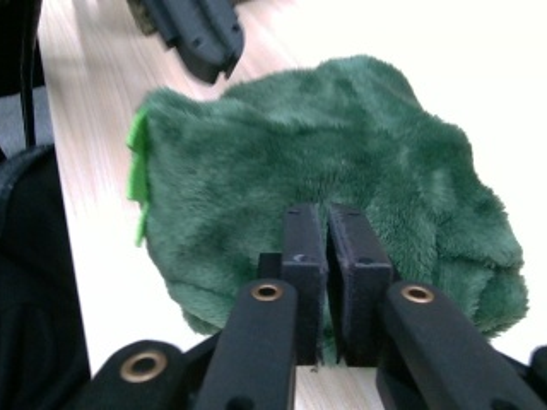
how far away is the surface at (152, 45) from the camera in this shot
0.327 metres

Depth to the surface at (132, 308), please.
0.189 metres

Any idea how far the surface at (132, 308) is from the surface at (530, 147)?
0.236 metres

From the camera, how far is the surface at (530, 147)?
0.209 metres

